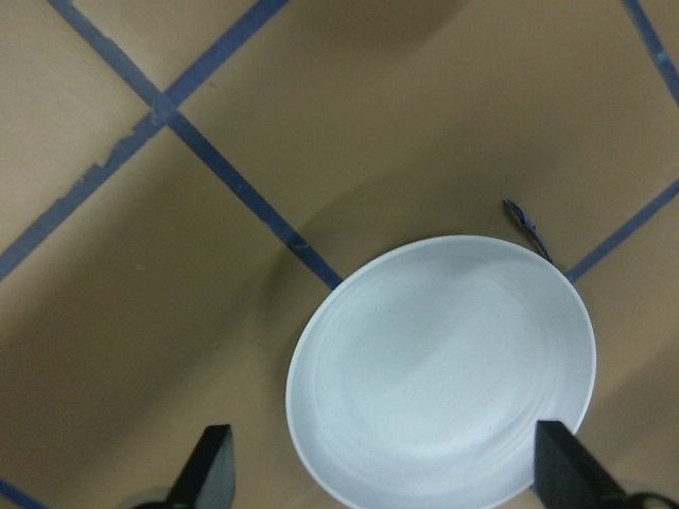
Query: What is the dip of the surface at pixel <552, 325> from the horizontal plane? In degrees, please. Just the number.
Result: 34
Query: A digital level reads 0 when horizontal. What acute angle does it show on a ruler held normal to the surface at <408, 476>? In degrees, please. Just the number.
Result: 51
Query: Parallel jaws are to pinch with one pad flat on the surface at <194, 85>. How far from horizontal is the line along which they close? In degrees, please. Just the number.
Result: 90
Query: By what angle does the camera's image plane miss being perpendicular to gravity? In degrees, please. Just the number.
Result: 17
